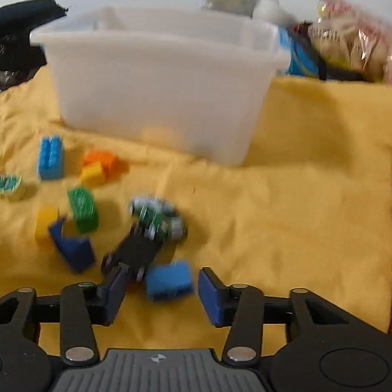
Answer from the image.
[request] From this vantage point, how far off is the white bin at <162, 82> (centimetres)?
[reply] Around 23.7 centimetres
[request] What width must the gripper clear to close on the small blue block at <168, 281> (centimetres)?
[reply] Around 3.1 centimetres
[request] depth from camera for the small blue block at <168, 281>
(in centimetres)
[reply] Around 17.8 centimetres
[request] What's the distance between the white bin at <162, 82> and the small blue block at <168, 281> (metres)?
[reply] Around 0.175 metres
